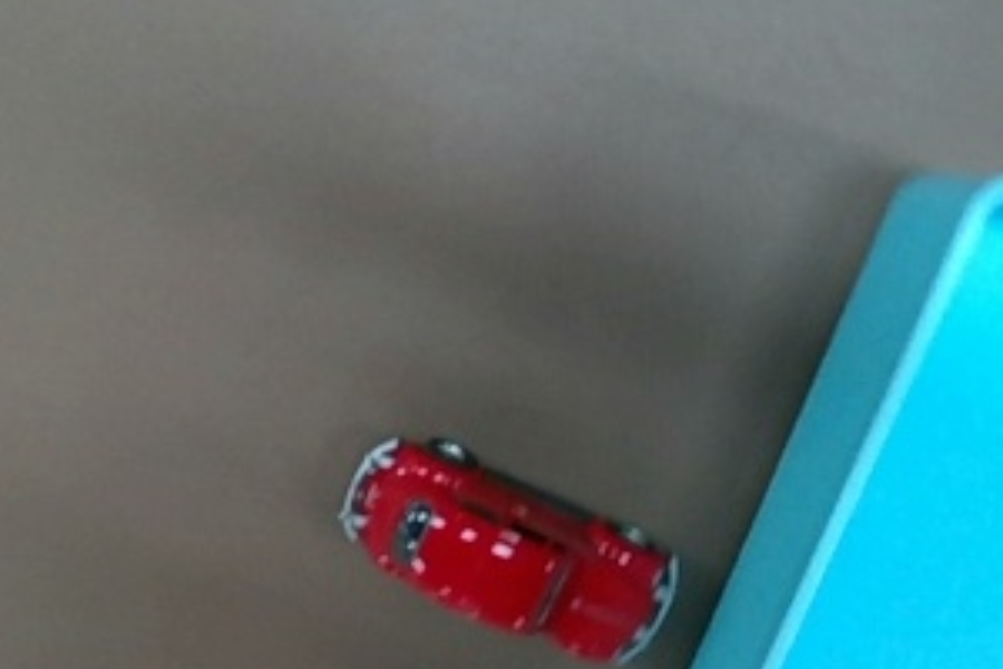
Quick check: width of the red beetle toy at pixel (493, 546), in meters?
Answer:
My estimate is 0.048 m.
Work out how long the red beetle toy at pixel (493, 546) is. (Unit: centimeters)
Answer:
It's about 11.4 cm long.
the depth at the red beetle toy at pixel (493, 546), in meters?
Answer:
0.421 m.
